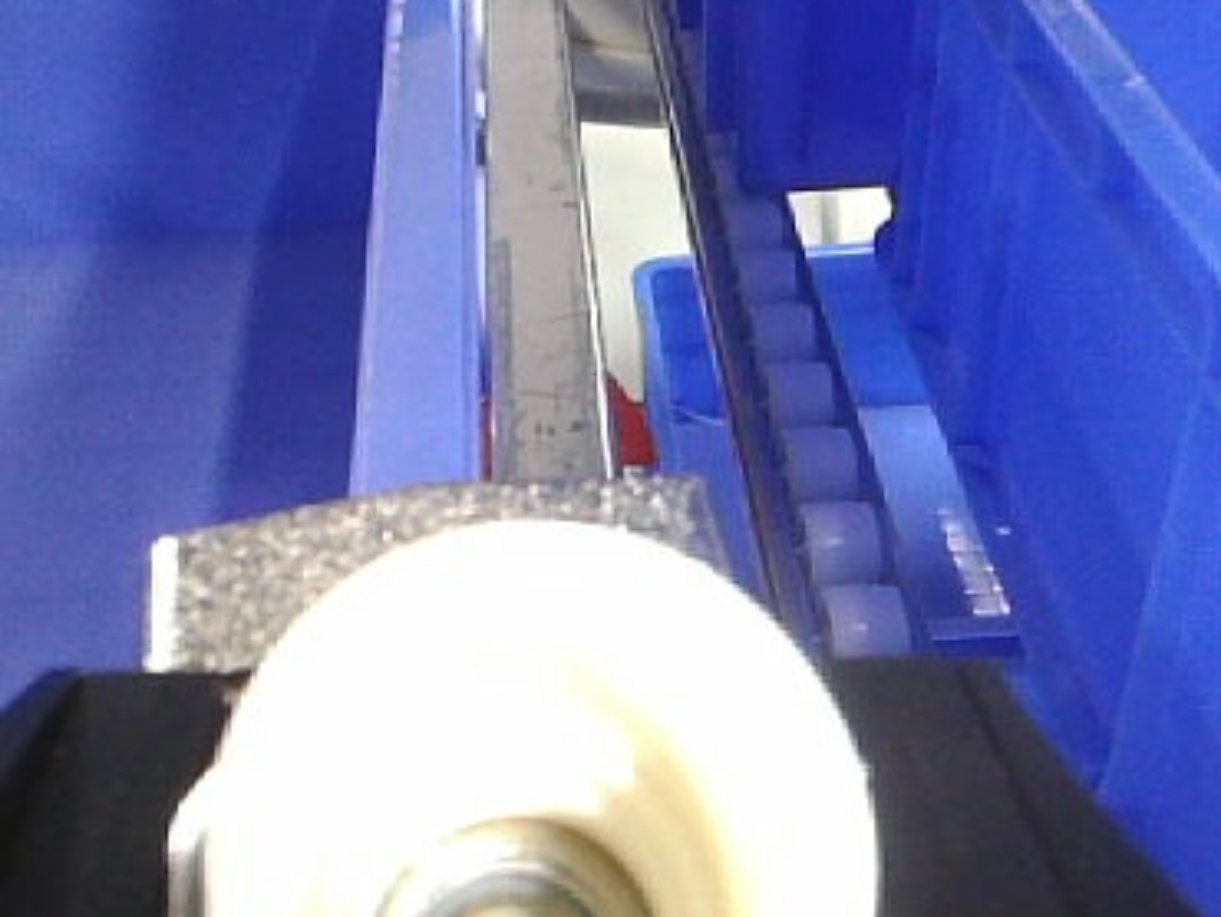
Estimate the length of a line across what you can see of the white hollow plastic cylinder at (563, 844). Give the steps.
Physical size ≈ 3.6 cm
Edge pixels: (173, 844), (876, 844)
Size in the image = 876 − 173 = 703 px
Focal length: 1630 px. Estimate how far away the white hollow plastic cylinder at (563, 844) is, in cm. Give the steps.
Depth = focal length × physical size / size in the image = 1630 × 3.6 / 703 = 8.3 cm
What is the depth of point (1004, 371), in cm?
47.0
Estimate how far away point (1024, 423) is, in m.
0.458
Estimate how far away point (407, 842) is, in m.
0.087
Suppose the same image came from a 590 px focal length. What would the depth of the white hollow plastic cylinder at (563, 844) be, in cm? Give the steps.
Depth = focal length × physical size / size in the image = 590 × 3.6 / 703 = 3.0 cm
